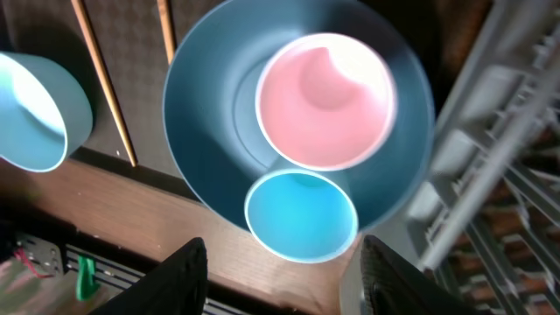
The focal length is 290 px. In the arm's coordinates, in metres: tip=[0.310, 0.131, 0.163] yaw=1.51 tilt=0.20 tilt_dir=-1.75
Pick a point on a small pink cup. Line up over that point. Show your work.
Small pink cup: at (327, 93)
Where the gripper would land: (305, 158)
Error right in the picture ≈ 0.007 m
Error up in the picture ≈ 0.026 m
Picture right, in the arm's axes = (cos(yaw), sin(yaw)) = (cos(1.51), sin(1.51)) = (0.061, 0.998)
Picture up, in the arm's axes = (-sin(yaw), cos(yaw)) = (-0.998, 0.061)
Move = error right · picture right + error up · picture up = 0.007 · (0.061, 0.998) + 0.026 · (-0.998, 0.061) = (-0.026, 0.009) m
Goal = tip + move = (0.310, 0.131) + (-0.026, 0.009) = (0.284, 0.140) m
Length of the move = √((-0.026)² + 0.009²) = 0.028 m
Lined up before moving (within 0.02 m)? 0.028 ≥ 0.02, so no
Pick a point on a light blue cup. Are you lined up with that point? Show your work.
Light blue cup: at (45, 108)
Where the gripper would land: (305, 158)
Error right in the picture ≈ -0.295 m
Error up in the picture ≈ -0.007 m, after correcting for the viewing angle (in raw pixels, the point is above the landing spot)
Picture right, in the arm's axes = (cos(yaw), sin(yaw)) = (cos(1.51), sin(1.51)) = (0.061, 0.998)
Picture up, in the arm's axes = (-sin(yaw), cos(yaw)) = (-0.998, 0.061)
Move = error right · picture right + error up · picture up = -0.295 · (0.061, 0.998) + (-0.007) · (-0.998, 0.061) = (-0.011, -0.295) m
Goal = tip + move = (0.310, 0.131) + (-0.011, -0.295) = (0.299, -0.164) m
Length of the move = √((-0.011)² + (-0.295)²) = 0.295 m
Lined up (within 0.02 m)? 0.295 ≥ 0.02, so no
